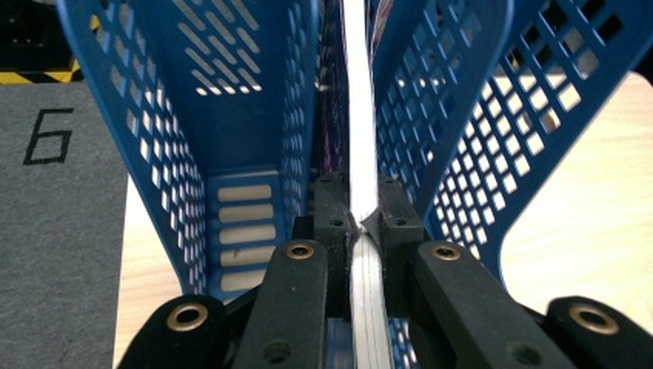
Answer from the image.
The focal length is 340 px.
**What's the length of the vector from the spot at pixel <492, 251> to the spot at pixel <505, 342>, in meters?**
0.265 m.

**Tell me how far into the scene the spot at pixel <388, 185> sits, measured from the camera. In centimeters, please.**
10.6 cm.

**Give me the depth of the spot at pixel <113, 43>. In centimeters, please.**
14.3 cm.

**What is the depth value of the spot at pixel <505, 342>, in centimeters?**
5.0 cm.

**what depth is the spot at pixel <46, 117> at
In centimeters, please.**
107.6 cm.

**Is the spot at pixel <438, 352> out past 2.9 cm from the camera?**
Yes.

